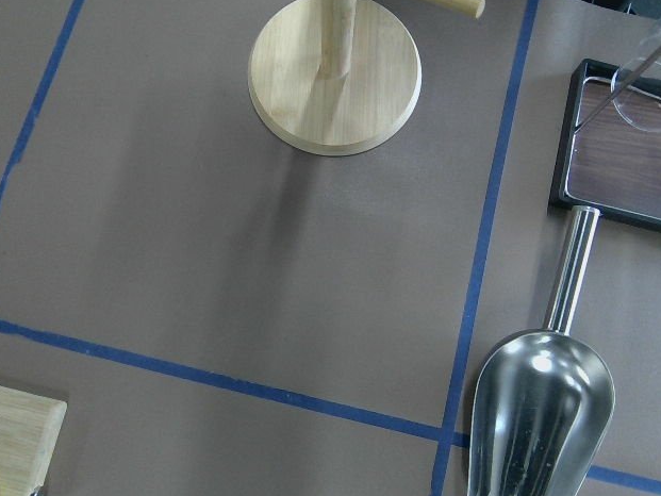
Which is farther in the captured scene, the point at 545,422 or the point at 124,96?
the point at 124,96

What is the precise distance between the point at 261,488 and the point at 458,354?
181 mm

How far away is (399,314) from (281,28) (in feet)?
0.87

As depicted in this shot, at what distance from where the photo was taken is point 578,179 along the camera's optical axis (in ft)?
1.33

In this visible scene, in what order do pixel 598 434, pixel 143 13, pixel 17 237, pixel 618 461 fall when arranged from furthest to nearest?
pixel 143 13 → pixel 17 237 → pixel 618 461 → pixel 598 434

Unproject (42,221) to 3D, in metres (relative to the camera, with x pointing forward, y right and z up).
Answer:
(0.405, -0.237, 0.021)

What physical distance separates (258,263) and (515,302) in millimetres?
210

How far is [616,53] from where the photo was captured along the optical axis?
437 mm

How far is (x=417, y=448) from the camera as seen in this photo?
37.4 centimetres

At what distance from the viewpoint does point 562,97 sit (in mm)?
429

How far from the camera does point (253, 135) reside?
1.380 ft

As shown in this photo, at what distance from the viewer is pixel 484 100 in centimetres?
42.8

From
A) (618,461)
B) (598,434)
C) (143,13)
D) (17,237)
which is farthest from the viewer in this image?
(143,13)

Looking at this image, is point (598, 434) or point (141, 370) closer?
point (598, 434)

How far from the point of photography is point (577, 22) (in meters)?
0.44

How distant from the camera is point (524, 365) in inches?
14.02

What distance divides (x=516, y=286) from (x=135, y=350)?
1.008 feet

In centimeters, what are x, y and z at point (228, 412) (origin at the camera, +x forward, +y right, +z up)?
(37.8, -7.8, -12.6)

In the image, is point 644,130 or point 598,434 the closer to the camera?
point 598,434

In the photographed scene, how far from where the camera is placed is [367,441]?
1.229 ft

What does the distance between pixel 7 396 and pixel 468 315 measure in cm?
35.6

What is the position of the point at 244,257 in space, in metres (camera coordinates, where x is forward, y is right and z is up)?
(0.401, -0.070, -0.007)

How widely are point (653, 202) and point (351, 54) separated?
0.28 meters
